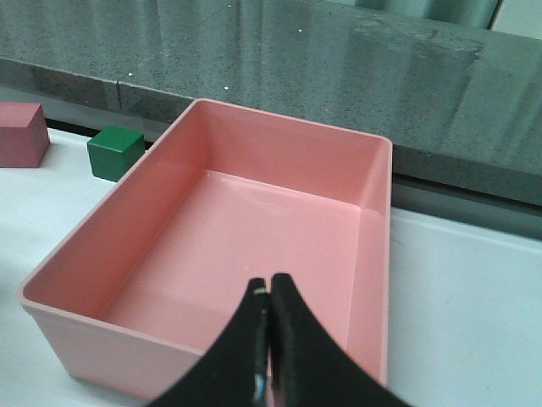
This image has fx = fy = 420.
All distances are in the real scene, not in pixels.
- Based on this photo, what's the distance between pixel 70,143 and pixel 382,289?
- About 46.1 cm.
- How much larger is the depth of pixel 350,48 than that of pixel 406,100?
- About 14.5 cm.
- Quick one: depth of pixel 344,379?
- About 6.7 cm.
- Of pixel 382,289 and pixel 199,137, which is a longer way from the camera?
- Pixel 199,137.
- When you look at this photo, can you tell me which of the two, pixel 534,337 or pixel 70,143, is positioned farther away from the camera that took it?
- Pixel 70,143.
